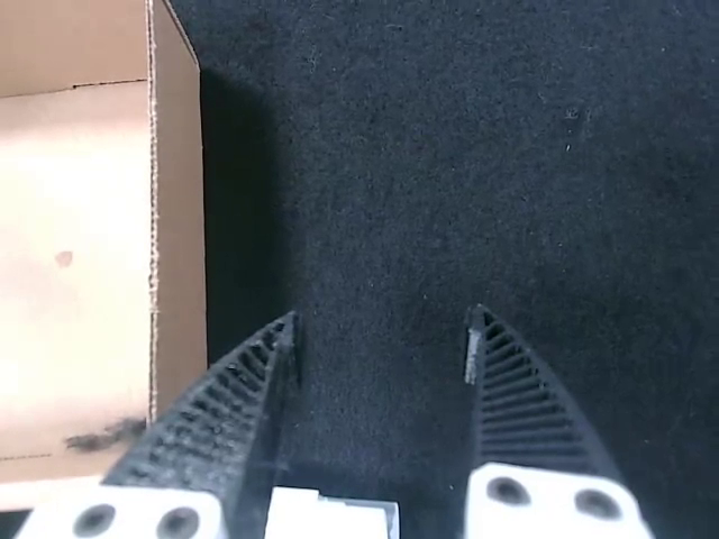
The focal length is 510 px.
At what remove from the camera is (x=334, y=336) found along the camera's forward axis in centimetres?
17.6

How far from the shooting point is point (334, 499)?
16.6 centimetres

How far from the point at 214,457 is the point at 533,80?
17.5cm

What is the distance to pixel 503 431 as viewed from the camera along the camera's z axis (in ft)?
0.31

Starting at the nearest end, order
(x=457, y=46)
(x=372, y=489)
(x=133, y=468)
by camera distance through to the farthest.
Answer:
(x=133, y=468), (x=372, y=489), (x=457, y=46)

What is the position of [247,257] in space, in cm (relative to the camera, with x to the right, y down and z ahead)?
(-3.8, -0.2, 18.5)

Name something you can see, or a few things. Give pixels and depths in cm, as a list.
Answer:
- brown cardboard box (169, 225): 15.3 cm

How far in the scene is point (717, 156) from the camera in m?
0.18

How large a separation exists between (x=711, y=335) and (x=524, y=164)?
0.08 meters

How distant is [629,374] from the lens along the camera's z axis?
6.59 inches

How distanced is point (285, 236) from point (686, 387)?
0.14 meters

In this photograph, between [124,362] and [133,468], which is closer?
[133,468]

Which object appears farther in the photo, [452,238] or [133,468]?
[452,238]

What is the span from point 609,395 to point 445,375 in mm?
53

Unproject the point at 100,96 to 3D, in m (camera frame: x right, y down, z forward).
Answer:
(-0.101, -0.067, 0.205)

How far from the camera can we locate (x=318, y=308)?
17.8 cm

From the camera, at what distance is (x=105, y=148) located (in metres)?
0.20

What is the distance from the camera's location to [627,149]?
7.34 inches
